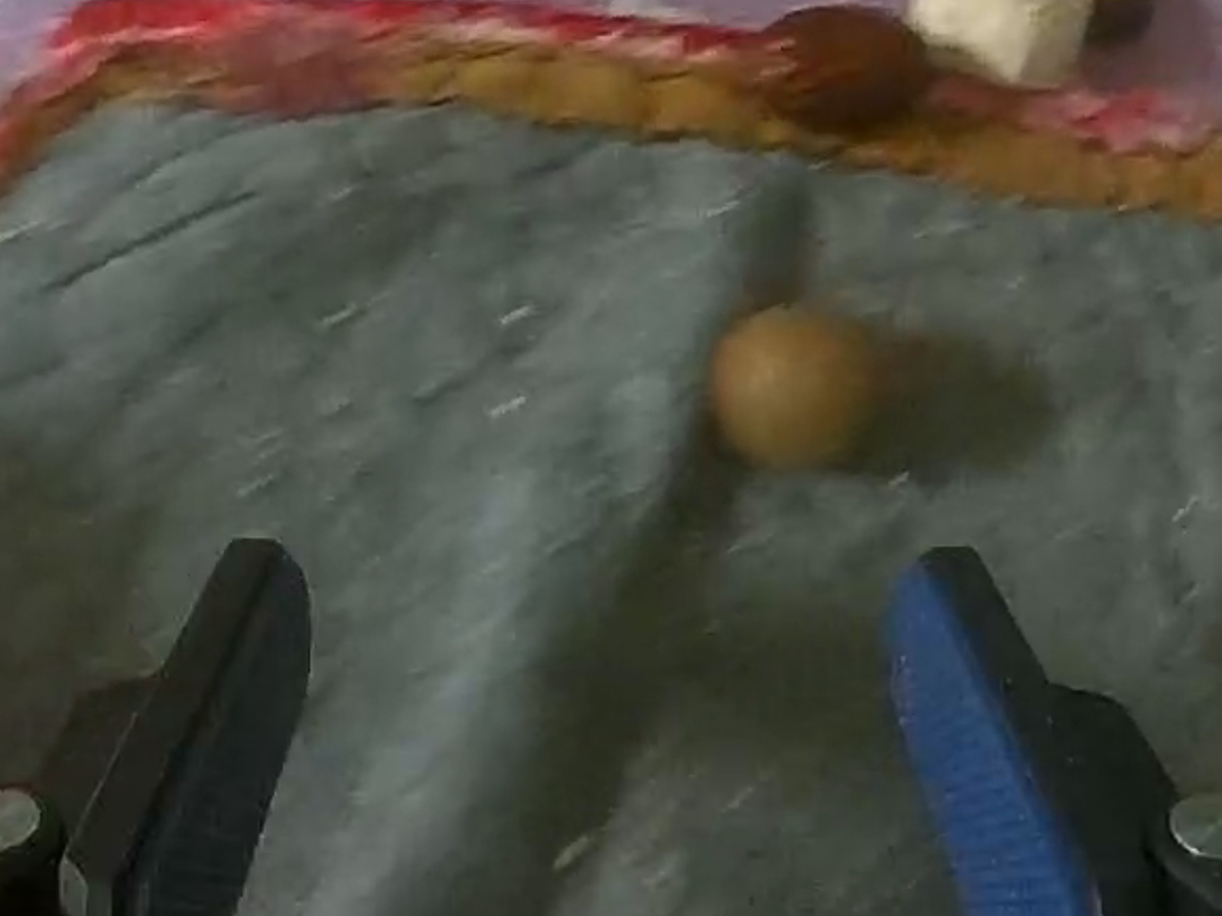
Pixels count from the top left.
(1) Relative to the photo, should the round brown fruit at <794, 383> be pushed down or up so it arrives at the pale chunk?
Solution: up
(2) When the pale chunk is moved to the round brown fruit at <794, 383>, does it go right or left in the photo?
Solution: left
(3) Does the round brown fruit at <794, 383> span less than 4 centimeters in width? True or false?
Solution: true
